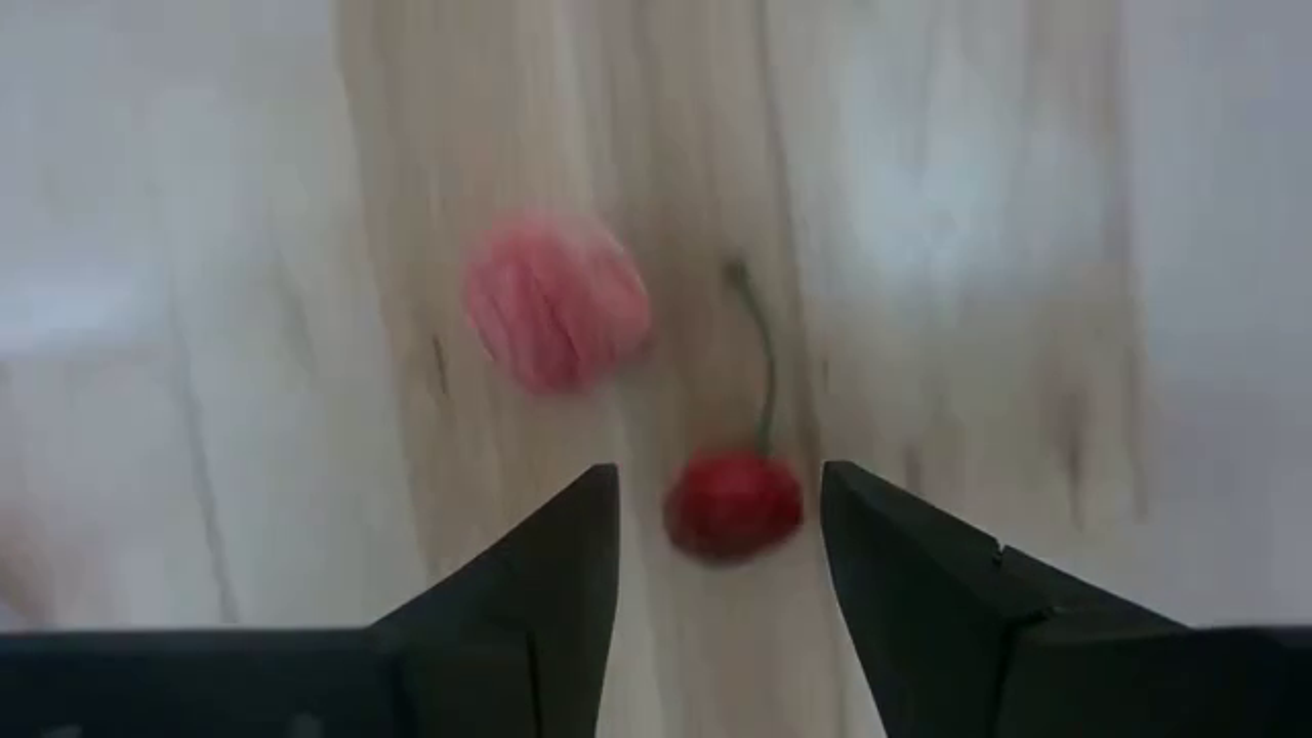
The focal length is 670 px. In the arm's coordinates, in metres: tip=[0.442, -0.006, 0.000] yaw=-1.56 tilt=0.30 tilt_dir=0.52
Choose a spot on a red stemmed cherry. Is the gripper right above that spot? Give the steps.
Red stemmed cherry: at (732, 503)
Going straight down, the gripper lands at: (722, 481)
Offset right in the picture ≈ 0.002 m
Offset up in the picture ≈ -0.004 m
Picture right, in the arm's axes = (cos(yaw), sin(yaw)) = (cos(-1.56), sin(-1.56)) = (0.011, -1.000)
Picture up, in the arm's axes = (-sin(yaw), cos(yaw)) = (1.000, 0.011)
Move = offset right * picture right + offset up * picture up = 0.002 * (0.011, -1.000) + (-0.004) * (1.000, 0.011) = (-0.004, -0.002) m
Goal = tip + move = (0.442, -0.006) + (-0.004, -0.002) = (0.438, -0.008) m
Distance to move = sqrt((-0.004)^2 + (-0.002)^2) = 0.004 m
Lined up (within 0.02 m)? 0.004 < 0.02, so yes
